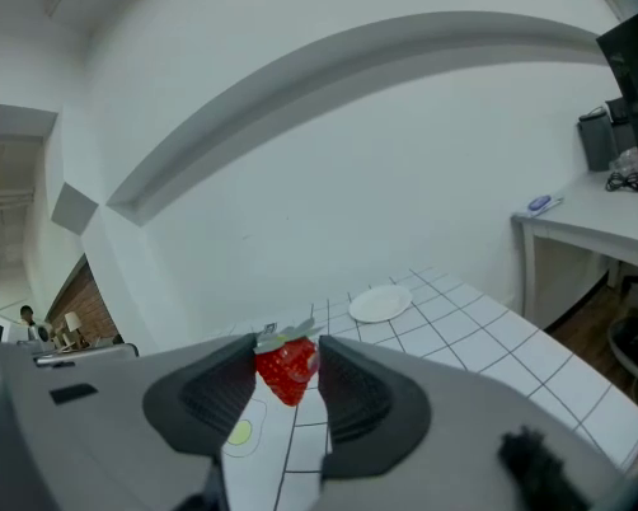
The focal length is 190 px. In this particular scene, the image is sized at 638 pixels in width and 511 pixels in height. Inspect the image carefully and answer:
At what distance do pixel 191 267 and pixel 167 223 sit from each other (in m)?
0.240

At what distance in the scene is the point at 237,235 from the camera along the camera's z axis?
684 mm

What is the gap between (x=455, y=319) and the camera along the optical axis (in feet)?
1.075

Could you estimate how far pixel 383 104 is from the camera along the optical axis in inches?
20.55

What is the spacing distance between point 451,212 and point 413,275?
27.0cm

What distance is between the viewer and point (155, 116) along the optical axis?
1.424 ft

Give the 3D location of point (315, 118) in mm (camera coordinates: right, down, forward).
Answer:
(1, -454, 553)

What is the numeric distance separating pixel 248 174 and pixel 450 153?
707 mm

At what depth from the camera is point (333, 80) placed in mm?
511

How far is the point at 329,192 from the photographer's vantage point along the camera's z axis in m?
0.614

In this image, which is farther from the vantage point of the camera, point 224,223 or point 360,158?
point 224,223

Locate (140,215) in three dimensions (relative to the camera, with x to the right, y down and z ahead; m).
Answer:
(-0.896, -0.191, 0.708)

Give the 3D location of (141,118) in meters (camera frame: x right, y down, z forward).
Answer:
(-0.663, -0.521, 0.437)

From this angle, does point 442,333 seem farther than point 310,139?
No

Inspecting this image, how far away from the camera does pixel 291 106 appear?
54.5 centimetres

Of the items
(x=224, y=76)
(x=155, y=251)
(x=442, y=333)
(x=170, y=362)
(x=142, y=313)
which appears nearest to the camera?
(x=170, y=362)

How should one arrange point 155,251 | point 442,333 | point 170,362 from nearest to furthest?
1. point 170,362
2. point 442,333
3. point 155,251

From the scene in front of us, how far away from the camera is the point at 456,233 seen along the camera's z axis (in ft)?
1.992

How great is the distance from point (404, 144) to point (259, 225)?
57.0 centimetres

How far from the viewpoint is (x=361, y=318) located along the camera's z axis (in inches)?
17.33

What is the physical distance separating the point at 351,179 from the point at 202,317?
88.9cm

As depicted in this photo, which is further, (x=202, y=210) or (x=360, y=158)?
(x=202, y=210)

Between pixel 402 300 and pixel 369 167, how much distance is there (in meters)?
0.413
